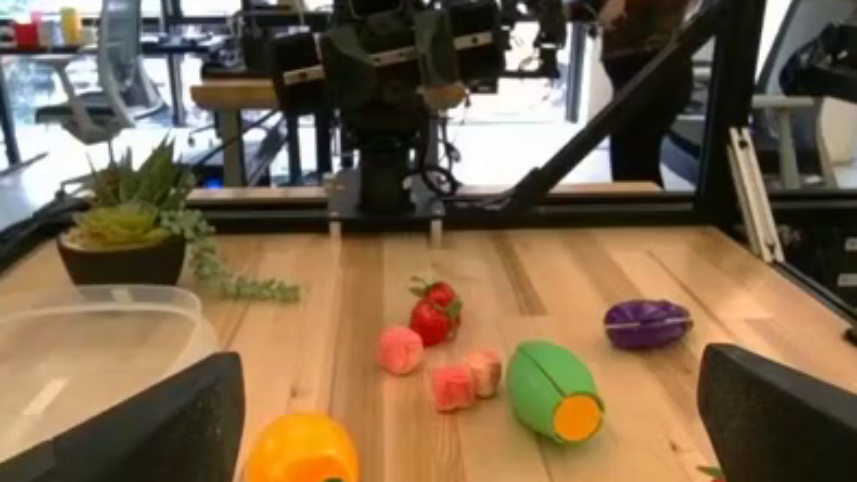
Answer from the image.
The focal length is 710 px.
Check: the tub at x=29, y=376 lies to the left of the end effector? Yes
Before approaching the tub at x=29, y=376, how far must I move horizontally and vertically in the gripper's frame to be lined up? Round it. Left 26 cm, down 18 cm
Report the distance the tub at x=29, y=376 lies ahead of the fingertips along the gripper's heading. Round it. About 32 cm
